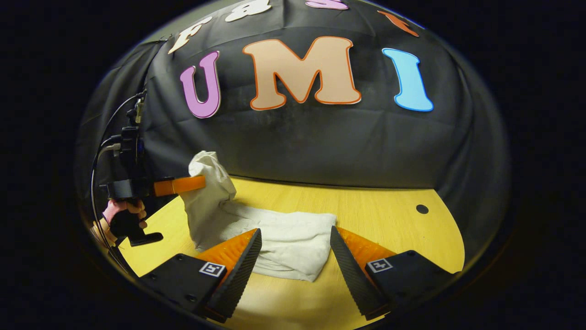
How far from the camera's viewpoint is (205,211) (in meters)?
0.330

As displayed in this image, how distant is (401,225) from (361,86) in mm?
495

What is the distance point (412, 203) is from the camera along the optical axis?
0.388 metres

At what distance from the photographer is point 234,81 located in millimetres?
410

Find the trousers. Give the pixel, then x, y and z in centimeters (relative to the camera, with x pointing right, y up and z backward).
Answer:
(288,243), at (-1.2, -20.0, -31.1)

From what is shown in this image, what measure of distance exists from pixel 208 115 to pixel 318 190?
22.37 inches

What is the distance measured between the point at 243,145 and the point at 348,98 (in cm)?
42.8

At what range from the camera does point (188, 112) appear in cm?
50.7

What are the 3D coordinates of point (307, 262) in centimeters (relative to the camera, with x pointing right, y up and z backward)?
(3.0, -21.8, -24.4)

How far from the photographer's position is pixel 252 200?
1.663 ft

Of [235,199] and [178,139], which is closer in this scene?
[235,199]

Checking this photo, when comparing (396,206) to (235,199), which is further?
(235,199)

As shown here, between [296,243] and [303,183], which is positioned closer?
[296,243]

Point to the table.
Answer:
[389,215]

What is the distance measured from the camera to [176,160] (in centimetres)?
66.8

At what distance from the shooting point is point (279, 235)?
1.090 ft

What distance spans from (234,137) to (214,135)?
0.108m

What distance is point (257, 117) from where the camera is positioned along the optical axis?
18.64 inches

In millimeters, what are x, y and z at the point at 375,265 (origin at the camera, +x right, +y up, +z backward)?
(53, -71, -64)
